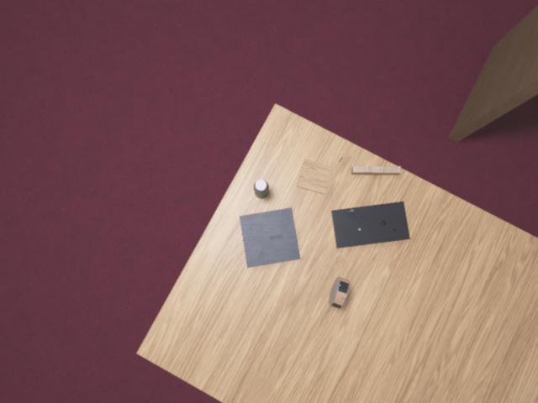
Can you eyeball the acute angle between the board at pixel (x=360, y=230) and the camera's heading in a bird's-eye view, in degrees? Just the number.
84
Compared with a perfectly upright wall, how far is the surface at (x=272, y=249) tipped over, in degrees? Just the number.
89
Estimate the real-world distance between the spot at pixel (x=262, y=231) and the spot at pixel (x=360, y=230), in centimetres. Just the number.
28.6
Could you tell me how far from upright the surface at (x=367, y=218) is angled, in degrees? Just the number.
90
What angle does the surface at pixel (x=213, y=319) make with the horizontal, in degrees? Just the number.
0
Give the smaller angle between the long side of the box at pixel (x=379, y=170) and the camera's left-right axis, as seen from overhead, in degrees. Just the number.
1
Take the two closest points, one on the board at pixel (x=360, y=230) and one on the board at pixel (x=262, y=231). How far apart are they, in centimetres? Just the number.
11.1
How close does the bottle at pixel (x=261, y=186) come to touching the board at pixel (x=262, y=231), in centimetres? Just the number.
4.1
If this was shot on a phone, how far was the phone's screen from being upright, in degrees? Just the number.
83
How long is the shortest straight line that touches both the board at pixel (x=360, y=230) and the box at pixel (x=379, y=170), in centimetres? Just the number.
8.2
